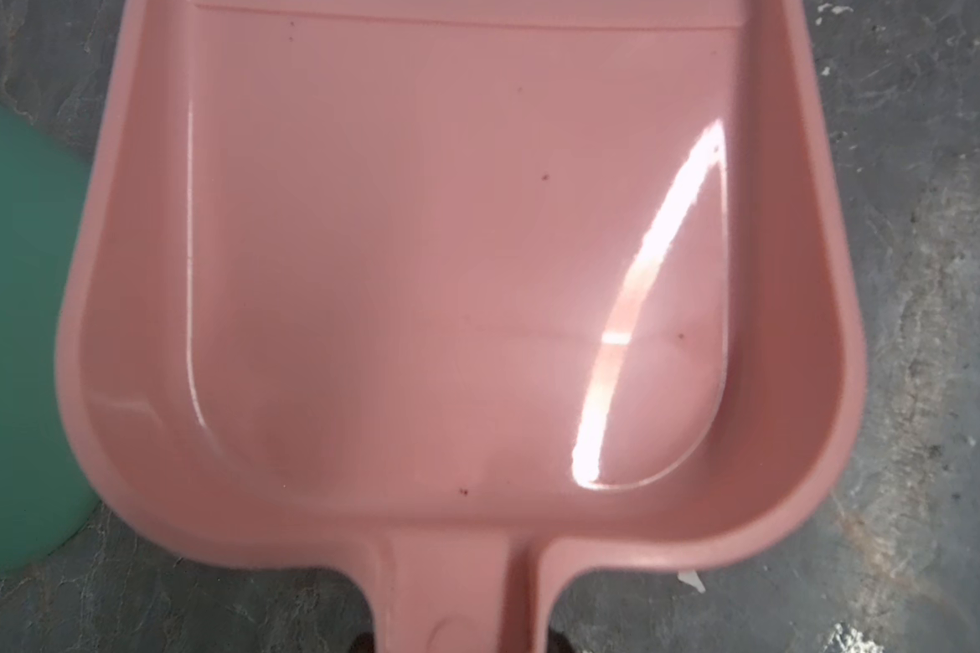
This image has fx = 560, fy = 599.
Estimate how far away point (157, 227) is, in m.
0.116
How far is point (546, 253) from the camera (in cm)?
12.6
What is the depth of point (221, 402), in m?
0.120
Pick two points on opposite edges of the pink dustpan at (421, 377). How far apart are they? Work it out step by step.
Real size ~ 13.2 cm
Edge pixels: (57, 360), (862, 399)
Size in pixels = sqrt((862 - 57)**2 + (399 - 360)**2) = 806 px
